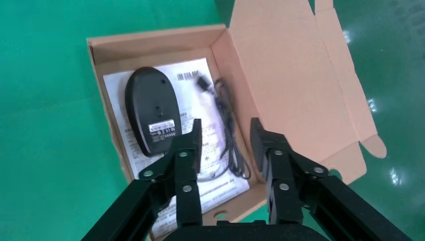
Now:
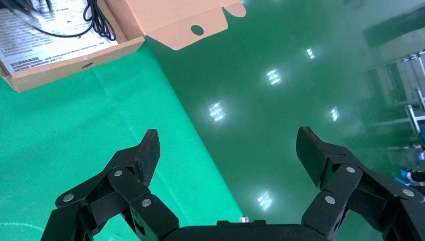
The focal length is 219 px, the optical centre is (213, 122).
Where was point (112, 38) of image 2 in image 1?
[244, 176]
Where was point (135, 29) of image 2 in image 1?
hidden
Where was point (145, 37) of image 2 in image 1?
hidden
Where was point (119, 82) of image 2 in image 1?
hidden
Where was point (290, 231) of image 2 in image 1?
on the gripper
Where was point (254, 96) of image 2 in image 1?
out of view
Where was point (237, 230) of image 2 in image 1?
on the gripper
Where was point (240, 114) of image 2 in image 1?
out of view
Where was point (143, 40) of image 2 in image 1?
hidden
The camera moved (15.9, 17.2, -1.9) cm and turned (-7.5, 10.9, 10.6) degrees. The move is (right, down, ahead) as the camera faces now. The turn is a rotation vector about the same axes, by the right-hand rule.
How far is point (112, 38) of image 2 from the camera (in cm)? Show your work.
Same point in image 1: (244, 176)
Lens distortion: small
With the camera's turn undone = (244, 176) rotated by (7.5, -10.9, -10.6) degrees = (209, 143)
Disparity in y = 143 - 38 = 105 px
Pixels from centre = 143 - 122 = 21 px
Depth = (focal length · move down - pixels from centre · move ahead) / disparity = (219 · 17.2 - 21 · (-1.9)) / 105 = (3766.8 - (-39.9)) / 105 = 3806.7 / 105 = 36.3 cm
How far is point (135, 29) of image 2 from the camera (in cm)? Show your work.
Same point in image 1: hidden, so can't triangulate
Depth ≈ 35.0 cm
